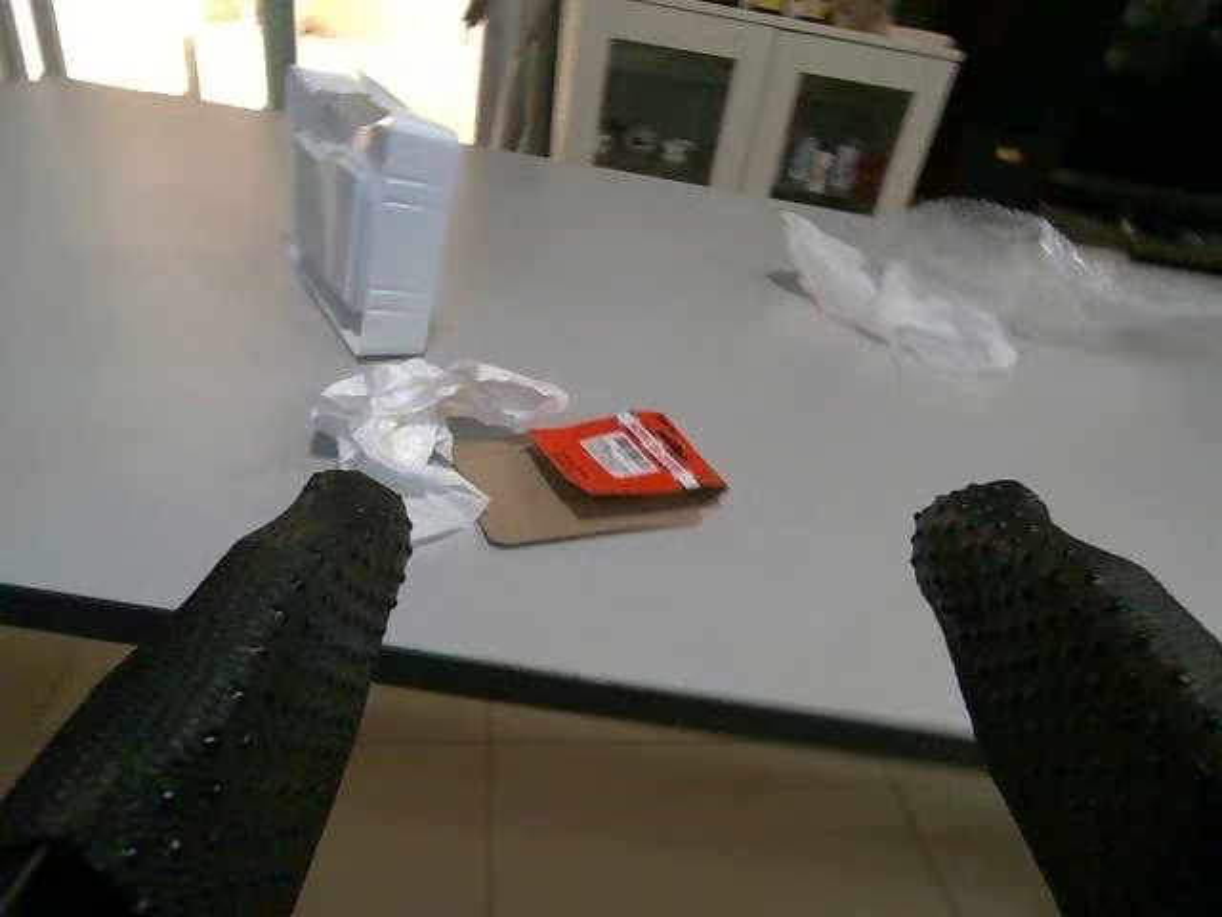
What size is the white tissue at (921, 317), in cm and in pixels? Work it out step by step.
Actual size ≈ 16.1 cm
Edges: (789, 251), (1014, 363)
Size in the image = √((1014 − 789)² + (363 − 251)²) = 251 px
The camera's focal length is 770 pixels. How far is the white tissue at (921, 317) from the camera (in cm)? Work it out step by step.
Distance = focal length × actual size ÷ size in the image = 770 × 16.1 ÷ 251 = 49.4 cm
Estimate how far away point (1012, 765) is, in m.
0.080
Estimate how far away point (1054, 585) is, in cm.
7.5
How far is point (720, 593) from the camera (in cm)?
24.6
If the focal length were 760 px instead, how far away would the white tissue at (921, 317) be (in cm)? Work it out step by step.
Distance = focal length × actual size ÷ size in the image = 760 × 16.1 ÷ 251 = 48.7 cm
